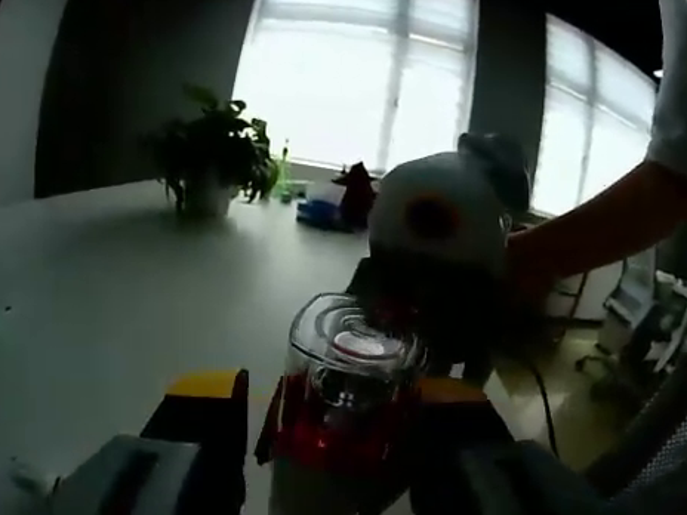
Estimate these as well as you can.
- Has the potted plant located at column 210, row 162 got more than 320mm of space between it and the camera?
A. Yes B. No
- A.
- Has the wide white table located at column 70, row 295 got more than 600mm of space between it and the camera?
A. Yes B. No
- B.
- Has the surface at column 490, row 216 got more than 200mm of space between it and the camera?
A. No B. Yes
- A.
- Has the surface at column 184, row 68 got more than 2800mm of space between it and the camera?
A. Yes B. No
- B.
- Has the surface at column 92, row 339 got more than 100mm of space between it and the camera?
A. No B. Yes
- B.
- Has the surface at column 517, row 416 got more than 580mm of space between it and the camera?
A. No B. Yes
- A.
